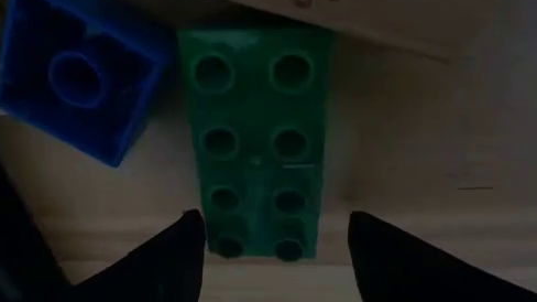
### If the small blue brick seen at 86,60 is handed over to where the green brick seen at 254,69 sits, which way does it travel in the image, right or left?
right

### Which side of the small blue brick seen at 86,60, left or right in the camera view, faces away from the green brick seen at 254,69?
left

